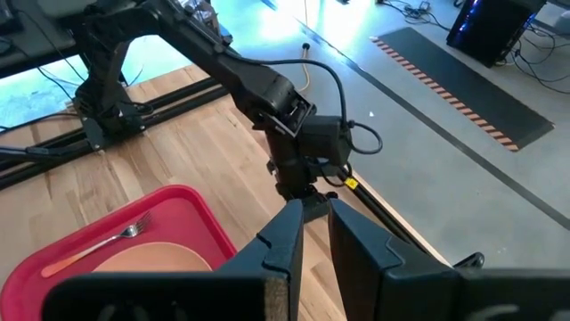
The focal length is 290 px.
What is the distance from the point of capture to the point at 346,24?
275.6 centimetres

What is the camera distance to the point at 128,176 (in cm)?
64.9

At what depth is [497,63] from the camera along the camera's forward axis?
2.450 metres

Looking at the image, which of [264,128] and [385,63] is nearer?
[264,128]

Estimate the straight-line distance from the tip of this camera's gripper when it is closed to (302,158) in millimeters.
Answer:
358

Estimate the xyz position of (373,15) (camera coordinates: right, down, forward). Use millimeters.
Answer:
(837, -1449, 2881)

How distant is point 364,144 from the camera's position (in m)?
1.859

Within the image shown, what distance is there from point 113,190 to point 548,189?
2.213 m

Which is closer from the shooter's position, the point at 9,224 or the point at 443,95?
the point at 9,224

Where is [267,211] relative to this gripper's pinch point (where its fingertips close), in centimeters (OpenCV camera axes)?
(-5.8, 9.1, 50.4)

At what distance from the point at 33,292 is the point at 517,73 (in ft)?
10.349

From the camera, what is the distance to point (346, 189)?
653mm

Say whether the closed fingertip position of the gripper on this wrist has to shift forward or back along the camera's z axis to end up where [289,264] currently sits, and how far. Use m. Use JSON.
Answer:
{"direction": "back", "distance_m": 0.049}

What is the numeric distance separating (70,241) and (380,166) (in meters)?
1.571

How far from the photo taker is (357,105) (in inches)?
81.78

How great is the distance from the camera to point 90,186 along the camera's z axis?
0.628 metres

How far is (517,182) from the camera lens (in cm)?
173.1

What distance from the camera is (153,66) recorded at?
7.275ft

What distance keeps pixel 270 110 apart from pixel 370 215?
1.149 feet

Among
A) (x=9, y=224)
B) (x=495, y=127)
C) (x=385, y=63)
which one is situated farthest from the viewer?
(x=385, y=63)

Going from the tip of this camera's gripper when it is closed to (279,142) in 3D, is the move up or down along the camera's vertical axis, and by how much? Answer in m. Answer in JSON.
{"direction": "up", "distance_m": 0.046}

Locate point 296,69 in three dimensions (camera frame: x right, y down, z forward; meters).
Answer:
(0.048, -0.717, 2.299)

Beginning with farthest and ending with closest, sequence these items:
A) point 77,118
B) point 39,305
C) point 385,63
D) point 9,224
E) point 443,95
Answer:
1. point 385,63
2. point 443,95
3. point 77,118
4. point 9,224
5. point 39,305

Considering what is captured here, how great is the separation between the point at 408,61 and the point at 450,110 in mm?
596

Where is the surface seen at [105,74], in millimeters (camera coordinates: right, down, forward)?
(-340, -158, 527)

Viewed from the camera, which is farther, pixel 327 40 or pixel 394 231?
pixel 327 40

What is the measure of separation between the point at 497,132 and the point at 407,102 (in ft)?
2.066
